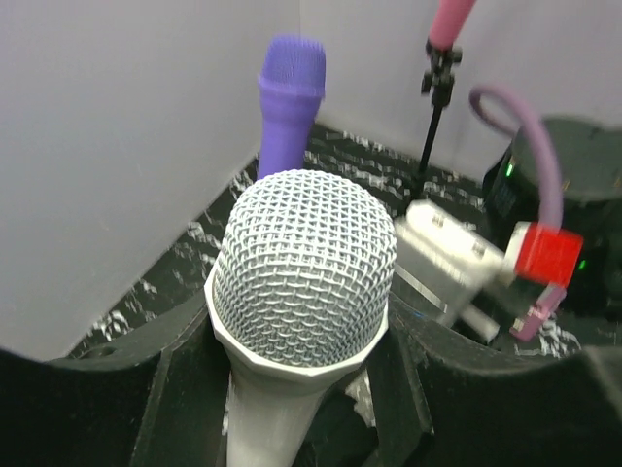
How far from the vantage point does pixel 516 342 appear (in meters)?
0.57

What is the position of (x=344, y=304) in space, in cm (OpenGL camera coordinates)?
(0.9, -1.6, -8.8)

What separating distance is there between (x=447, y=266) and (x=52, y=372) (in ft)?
0.47

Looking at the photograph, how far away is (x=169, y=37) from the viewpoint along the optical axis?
532 mm

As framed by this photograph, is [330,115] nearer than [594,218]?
No

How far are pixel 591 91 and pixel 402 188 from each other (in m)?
0.33

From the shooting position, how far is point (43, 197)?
0.46 metres

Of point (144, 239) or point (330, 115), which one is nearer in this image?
point (144, 239)

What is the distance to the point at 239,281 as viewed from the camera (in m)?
0.09

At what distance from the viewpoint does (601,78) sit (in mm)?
551

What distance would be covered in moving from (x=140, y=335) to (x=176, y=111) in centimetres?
57.3

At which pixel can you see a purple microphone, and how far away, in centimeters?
(290, 97), 25.8 centimeters

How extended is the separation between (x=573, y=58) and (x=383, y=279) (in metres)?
0.65

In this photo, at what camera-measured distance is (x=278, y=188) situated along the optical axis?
0.315 feet

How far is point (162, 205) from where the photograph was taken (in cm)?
64.8

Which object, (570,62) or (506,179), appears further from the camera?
(570,62)

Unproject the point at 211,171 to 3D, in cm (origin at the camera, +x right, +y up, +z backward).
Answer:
(-17.6, 12.3, -72.3)

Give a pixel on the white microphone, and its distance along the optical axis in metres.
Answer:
(301, 292), 0.086 metres

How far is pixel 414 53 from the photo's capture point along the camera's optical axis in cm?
67.6
